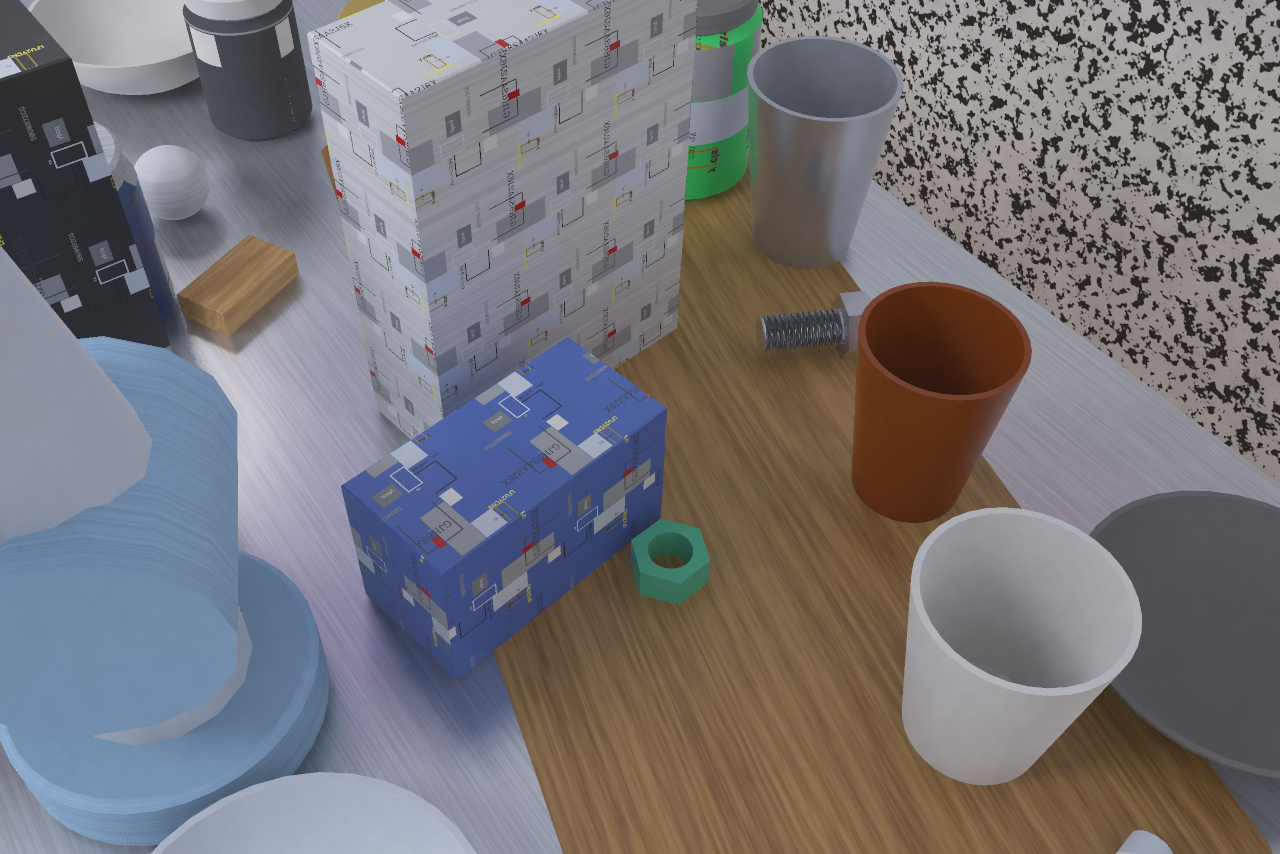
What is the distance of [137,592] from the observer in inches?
15.32

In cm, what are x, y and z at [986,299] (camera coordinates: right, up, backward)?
(15.6, 5.7, -56.8)

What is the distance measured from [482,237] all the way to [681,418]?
0.161m

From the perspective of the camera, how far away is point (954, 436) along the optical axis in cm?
54.6

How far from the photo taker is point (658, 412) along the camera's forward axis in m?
0.542

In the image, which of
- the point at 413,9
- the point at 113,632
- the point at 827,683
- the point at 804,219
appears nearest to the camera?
the point at 113,632

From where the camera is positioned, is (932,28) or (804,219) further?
(932,28)

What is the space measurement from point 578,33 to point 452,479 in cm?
18.6

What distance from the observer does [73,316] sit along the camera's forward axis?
53.0cm

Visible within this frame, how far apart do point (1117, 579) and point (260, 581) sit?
34.2 cm

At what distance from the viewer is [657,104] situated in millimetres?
568

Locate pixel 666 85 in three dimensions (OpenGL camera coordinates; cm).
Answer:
(1.2, 15.3, -56.5)

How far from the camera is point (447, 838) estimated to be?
0.463m

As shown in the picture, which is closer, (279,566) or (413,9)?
(413,9)

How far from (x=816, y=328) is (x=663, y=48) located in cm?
18.1

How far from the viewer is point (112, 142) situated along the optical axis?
62.2 centimetres

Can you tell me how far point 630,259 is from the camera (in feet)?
2.038

